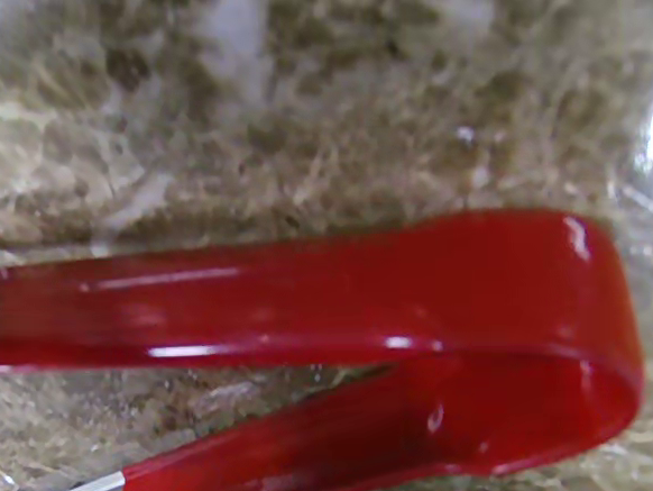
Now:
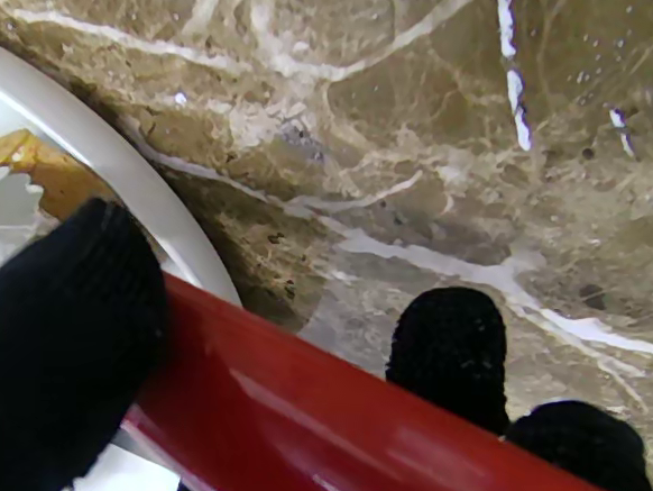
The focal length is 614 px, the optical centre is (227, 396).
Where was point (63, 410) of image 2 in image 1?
on the gripper
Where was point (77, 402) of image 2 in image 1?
on the gripper
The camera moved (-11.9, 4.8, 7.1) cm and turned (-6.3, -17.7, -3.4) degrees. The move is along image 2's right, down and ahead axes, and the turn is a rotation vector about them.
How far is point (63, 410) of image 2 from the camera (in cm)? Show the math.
Same point in image 1: it moves with the camera, so can't triangulate
Depth ~ 7.3 cm
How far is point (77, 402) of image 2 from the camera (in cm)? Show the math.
Same point in image 1: it moves with the camera, so can't triangulate
Depth ~ 7.5 cm
